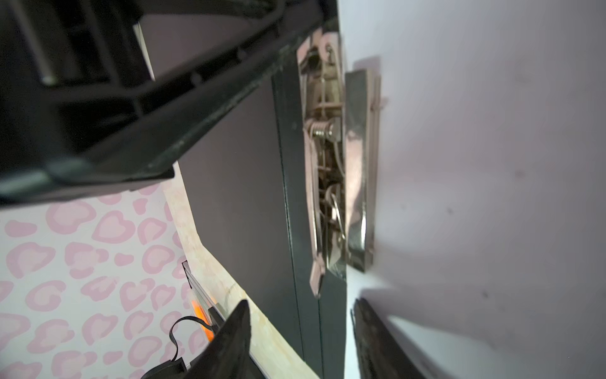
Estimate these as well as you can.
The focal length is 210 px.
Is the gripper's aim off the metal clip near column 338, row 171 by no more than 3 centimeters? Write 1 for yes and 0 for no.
0
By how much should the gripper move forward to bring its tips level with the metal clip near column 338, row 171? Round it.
2 centimeters
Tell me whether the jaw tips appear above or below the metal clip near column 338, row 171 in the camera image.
below
